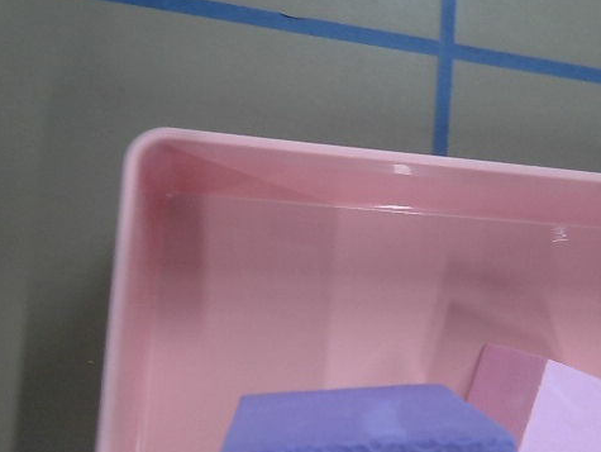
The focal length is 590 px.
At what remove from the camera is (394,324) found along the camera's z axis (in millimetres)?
341

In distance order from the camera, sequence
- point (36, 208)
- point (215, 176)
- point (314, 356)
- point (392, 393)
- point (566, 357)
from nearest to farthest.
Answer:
point (392, 393), point (215, 176), point (36, 208), point (314, 356), point (566, 357)

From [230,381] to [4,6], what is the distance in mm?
231

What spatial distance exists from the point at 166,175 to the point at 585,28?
0.953 ft

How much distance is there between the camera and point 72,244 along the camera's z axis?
12.22 inches

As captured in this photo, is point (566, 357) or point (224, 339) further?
point (566, 357)

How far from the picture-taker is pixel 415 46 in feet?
1.171

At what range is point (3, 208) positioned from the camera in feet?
1.001

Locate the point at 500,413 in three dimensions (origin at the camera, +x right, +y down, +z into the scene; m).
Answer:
(0.107, 0.101, 0.312)

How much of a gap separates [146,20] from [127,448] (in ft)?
0.724

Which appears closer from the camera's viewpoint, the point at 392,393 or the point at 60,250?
the point at 392,393

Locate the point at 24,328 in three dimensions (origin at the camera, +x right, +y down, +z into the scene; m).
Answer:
(-0.141, 0.052, 0.303)

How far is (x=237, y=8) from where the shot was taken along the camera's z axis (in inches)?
13.23

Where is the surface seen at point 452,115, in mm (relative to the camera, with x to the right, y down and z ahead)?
(93, -68, 358)

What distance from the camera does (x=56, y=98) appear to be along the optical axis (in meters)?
0.314

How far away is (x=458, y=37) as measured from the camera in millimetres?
363

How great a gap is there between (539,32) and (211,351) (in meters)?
0.284

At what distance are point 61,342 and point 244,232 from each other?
110 millimetres

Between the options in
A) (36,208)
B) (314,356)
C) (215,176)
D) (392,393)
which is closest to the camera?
(392,393)

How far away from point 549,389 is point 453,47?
0.680ft

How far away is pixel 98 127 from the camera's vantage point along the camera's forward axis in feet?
1.039

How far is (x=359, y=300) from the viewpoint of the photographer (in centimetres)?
33.8
